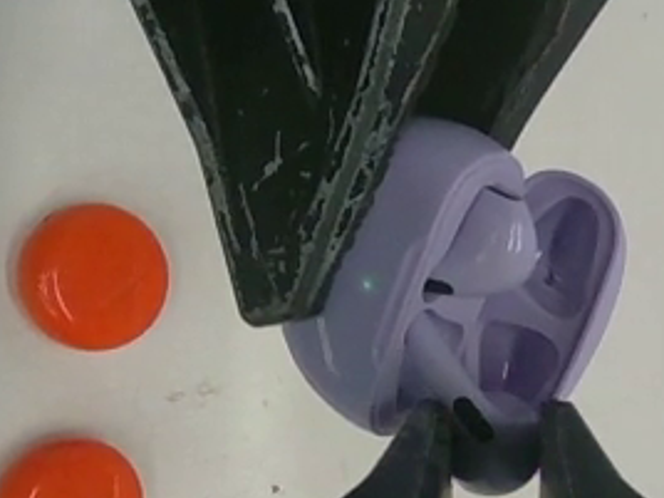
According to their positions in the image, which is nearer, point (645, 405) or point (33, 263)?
point (33, 263)

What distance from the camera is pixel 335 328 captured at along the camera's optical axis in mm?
146

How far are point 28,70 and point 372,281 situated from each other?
0.235m

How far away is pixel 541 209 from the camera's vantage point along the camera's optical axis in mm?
143

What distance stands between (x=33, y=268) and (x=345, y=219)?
207 mm

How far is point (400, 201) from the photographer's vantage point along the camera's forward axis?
13.7 cm

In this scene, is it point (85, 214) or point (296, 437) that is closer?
point (85, 214)

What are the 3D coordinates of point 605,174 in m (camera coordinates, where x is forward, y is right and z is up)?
(0.555, 0.161, 0.044)

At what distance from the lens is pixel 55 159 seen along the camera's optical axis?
346 millimetres

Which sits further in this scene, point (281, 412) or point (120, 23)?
point (281, 412)

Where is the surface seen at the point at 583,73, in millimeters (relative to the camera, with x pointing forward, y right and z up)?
(543, 144, 101)

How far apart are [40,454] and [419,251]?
0.735 feet

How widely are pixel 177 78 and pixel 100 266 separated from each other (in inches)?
7.54

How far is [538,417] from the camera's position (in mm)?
132

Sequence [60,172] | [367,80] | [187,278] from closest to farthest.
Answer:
[367,80], [60,172], [187,278]

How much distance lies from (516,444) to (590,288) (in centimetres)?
2.7

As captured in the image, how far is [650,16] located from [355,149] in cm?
51.6

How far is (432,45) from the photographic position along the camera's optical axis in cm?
13.1

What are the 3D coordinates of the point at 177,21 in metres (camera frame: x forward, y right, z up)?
(0.148, -0.022, 0.033)

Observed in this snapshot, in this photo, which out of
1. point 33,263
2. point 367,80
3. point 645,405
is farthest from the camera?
point 645,405

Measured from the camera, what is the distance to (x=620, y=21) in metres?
0.570

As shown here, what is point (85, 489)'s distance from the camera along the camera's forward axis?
12.81 inches

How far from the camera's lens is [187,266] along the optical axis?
0.375 m
